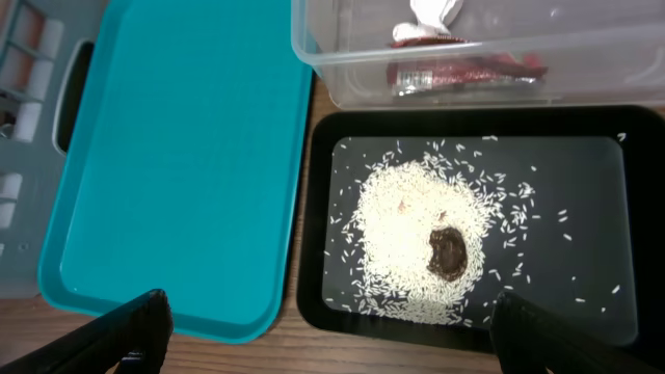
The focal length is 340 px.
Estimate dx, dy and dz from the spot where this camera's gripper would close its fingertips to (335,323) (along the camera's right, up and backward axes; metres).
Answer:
(0.005, -0.081, -0.187)

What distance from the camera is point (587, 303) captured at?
258 mm

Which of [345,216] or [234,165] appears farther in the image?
[234,165]

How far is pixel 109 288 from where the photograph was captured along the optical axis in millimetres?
369

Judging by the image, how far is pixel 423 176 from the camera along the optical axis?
30.8cm

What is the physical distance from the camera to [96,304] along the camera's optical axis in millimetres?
356

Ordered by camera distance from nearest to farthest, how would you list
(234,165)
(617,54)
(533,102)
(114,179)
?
(617,54), (533,102), (234,165), (114,179)

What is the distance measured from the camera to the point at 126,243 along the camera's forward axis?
37.7 cm

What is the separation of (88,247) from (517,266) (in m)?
0.449

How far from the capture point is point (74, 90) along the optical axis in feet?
1.368

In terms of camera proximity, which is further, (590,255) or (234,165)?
(234,165)

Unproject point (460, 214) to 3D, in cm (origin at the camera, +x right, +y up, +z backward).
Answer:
(11.4, -2.5, -29.3)

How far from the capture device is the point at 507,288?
0.274m

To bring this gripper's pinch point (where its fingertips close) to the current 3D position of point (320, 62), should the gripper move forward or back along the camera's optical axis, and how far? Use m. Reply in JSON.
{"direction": "forward", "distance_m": 0.155}

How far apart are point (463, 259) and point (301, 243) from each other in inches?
5.31

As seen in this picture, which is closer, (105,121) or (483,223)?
(483,223)

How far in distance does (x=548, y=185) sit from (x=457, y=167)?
0.074 m

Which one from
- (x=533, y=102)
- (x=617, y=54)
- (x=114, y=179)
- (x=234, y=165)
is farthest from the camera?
(x=114, y=179)

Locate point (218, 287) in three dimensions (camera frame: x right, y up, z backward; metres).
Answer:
(-0.111, -0.102, -0.338)

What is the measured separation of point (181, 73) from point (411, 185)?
0.308 meters

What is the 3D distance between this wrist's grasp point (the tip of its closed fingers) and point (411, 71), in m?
0.220

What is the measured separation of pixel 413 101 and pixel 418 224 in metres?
0.117

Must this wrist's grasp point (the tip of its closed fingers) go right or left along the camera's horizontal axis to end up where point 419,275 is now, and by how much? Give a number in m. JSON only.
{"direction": "right", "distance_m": 0.078}

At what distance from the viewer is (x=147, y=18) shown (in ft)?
1.454

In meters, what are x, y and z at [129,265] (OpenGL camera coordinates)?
(-0.221, -0.088, -0.370)

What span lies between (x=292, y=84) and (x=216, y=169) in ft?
0.408

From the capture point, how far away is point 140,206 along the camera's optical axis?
38.3 cm
